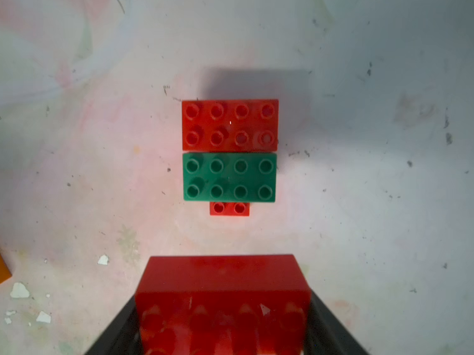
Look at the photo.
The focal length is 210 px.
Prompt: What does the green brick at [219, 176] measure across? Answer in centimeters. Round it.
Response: Probably around 3 centimeters.

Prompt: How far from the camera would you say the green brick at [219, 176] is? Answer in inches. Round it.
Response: I'd say 6 inches.

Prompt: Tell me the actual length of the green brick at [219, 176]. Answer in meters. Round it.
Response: It measures roughly 0.06 meters.

